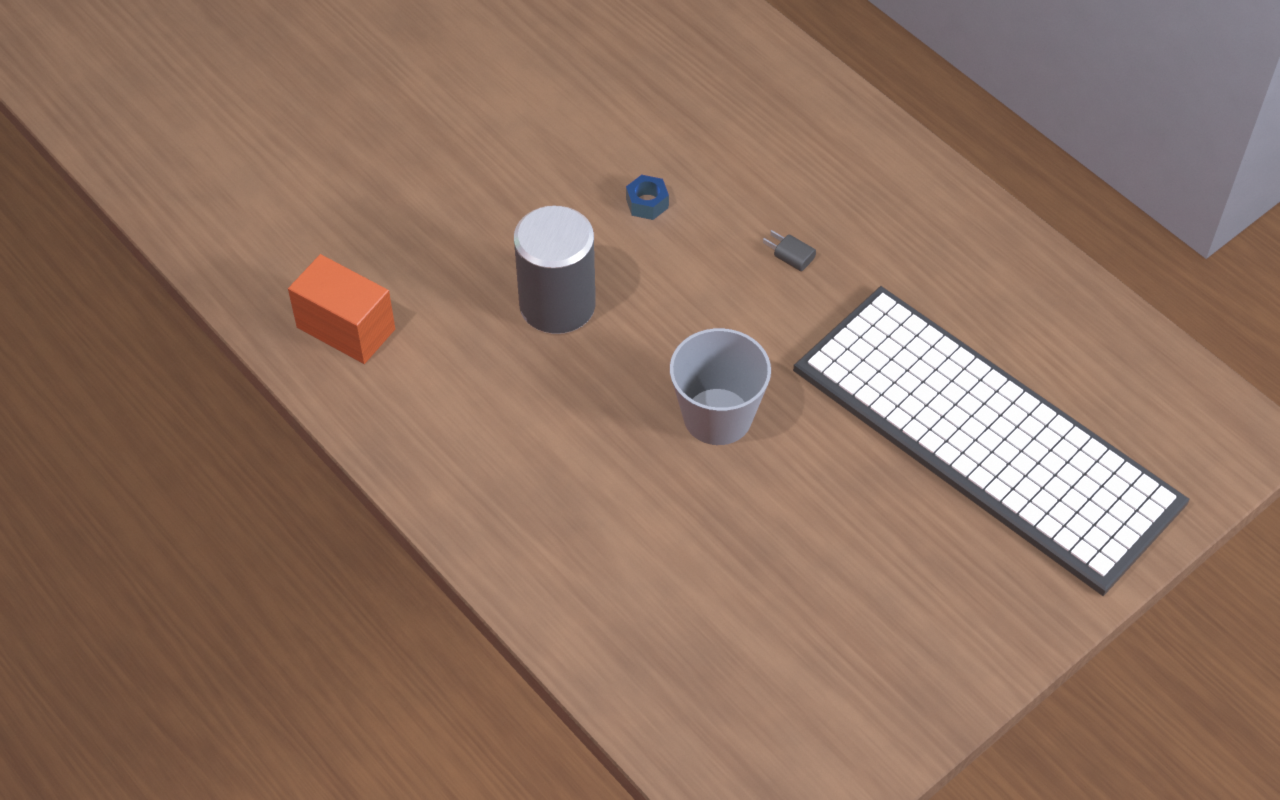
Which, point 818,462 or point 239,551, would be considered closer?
point 818,462

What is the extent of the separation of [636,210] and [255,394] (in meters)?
1.044

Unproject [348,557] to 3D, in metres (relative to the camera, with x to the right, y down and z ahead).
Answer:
(-0.394, 0.213, 2.742)

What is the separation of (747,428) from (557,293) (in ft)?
0.713

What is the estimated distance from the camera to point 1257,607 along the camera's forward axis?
8.853 feet

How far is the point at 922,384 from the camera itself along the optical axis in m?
1.894

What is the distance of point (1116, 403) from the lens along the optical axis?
1902mm

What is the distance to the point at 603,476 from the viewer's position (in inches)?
73.05

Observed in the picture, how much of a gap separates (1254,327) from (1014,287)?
1119mm

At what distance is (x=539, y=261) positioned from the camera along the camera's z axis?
6.104 ft

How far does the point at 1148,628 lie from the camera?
105.52 inches

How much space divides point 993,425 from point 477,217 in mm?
555

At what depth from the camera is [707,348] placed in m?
1.868

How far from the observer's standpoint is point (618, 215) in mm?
2033

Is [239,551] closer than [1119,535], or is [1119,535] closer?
[1119,535]

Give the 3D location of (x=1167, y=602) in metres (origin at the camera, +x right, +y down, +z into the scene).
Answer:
(0.703, 0.270, 2.703)

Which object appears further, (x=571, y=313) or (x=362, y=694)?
(x=362, y=694)
